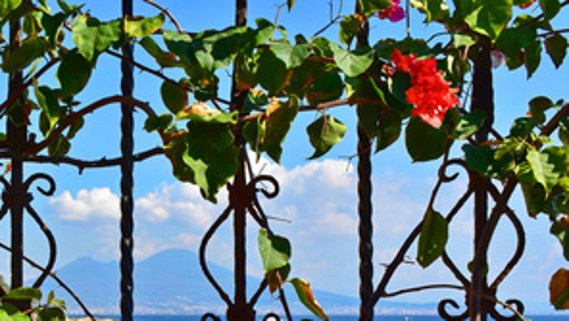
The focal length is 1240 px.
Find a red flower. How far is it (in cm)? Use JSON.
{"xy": [425, 89], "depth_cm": 204.0}
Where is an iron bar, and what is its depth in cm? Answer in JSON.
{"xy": [368, 295], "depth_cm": 220.0}
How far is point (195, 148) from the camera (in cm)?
203.2
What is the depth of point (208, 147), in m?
2.032
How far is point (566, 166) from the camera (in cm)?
207.2
